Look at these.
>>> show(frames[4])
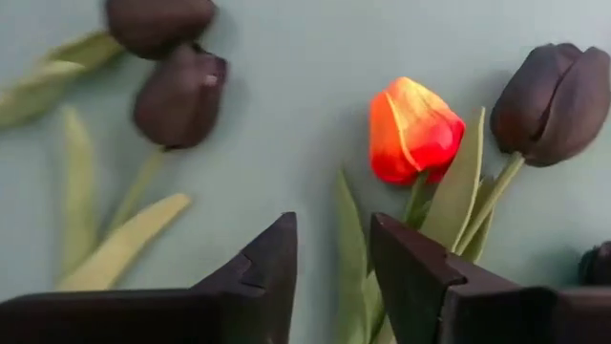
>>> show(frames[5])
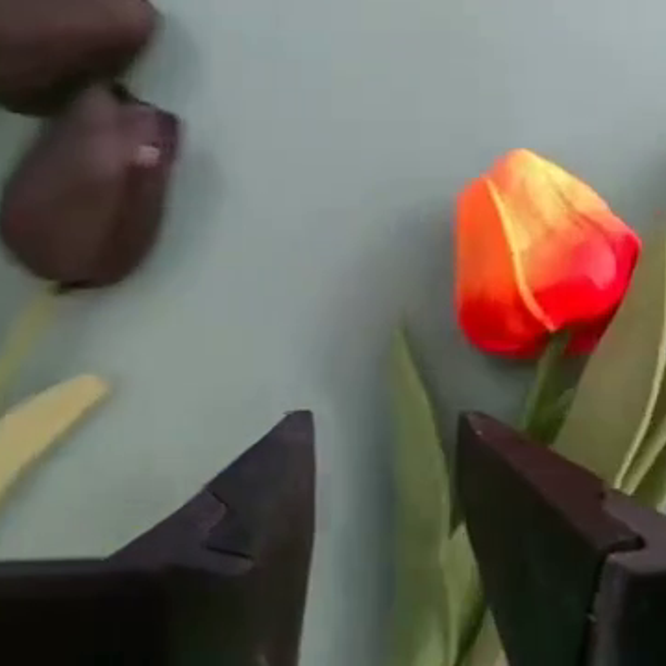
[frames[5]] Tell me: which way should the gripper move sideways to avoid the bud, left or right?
right
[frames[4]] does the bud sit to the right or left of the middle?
left
